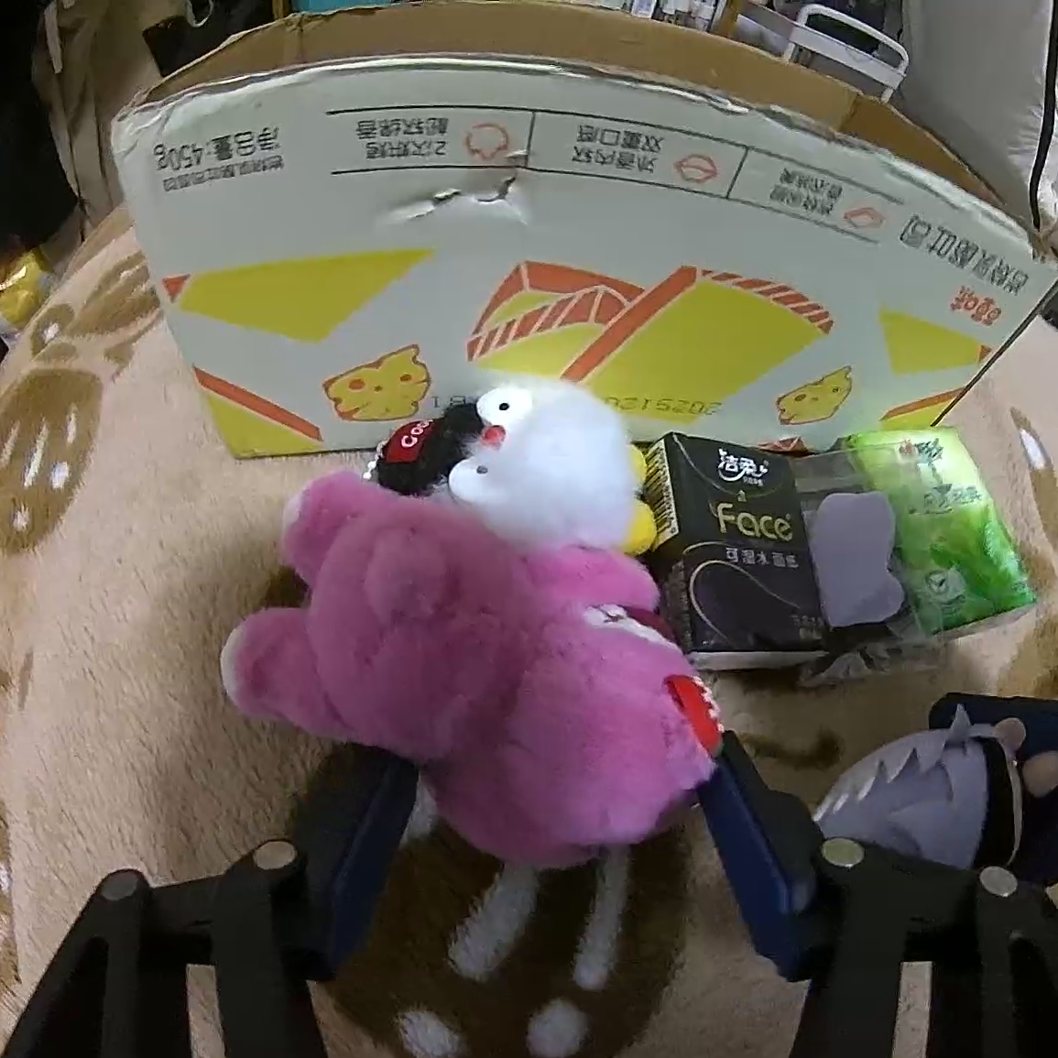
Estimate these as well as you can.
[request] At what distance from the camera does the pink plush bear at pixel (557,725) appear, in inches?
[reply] 3.9 in
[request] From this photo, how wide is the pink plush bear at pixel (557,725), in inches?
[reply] 2.1 in
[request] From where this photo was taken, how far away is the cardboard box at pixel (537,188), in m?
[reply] 0.085 m
